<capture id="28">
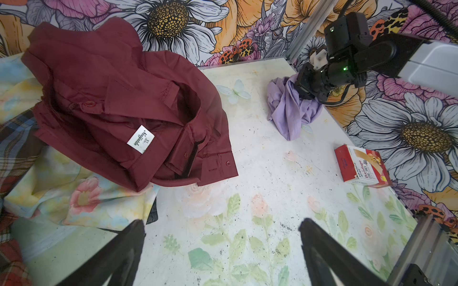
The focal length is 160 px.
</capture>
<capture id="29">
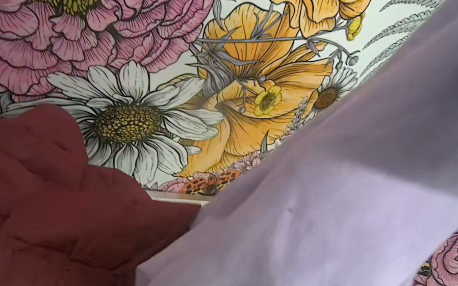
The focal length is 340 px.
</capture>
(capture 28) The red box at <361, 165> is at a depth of 474 mm.
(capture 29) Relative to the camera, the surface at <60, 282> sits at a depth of 299 mm.
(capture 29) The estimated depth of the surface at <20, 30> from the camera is 410 mm.
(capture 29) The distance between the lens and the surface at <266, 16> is 530 mm.
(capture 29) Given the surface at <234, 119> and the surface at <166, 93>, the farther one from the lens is the surface at <234, 119>.
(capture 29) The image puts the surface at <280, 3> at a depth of 525 mm.
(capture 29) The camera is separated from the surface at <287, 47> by 586 mm.
